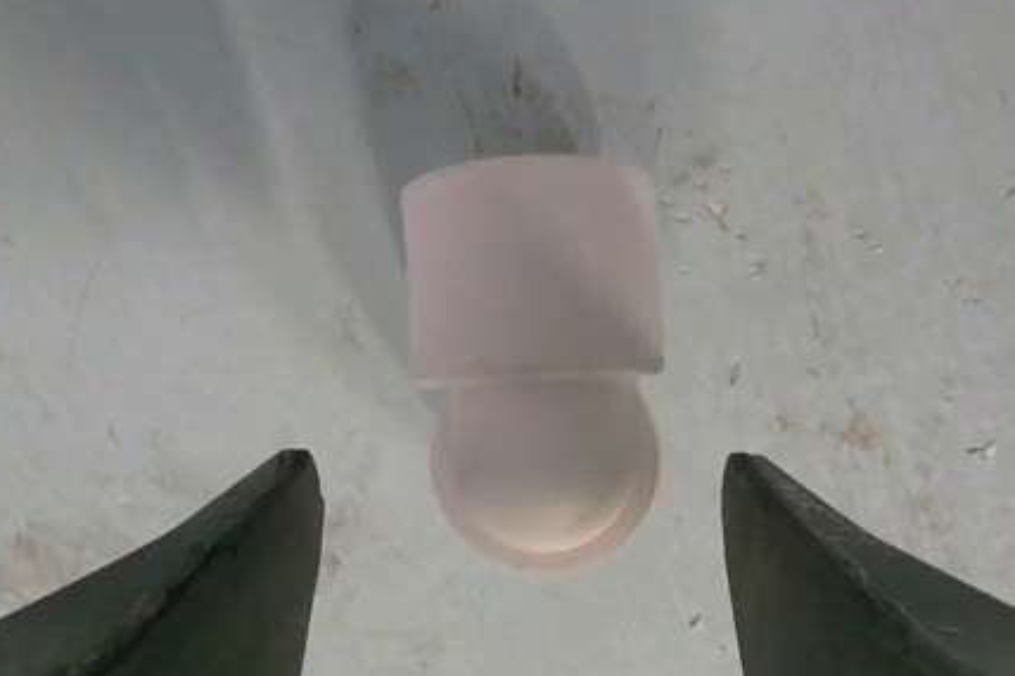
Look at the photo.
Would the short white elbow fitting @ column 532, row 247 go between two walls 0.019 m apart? No
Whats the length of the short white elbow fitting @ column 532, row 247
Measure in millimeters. 58 mm
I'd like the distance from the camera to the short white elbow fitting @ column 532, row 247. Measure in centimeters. 13.5 cm
